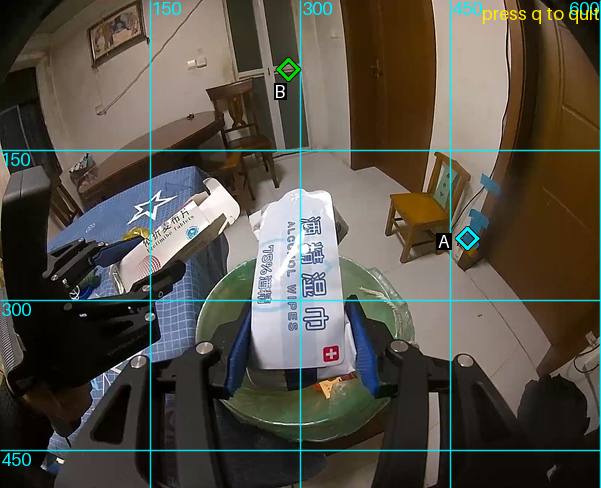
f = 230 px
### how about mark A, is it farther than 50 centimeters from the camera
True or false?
True

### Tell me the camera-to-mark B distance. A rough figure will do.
173 centimeters.

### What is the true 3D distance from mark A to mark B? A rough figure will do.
Around 208 centimeters, point to point.

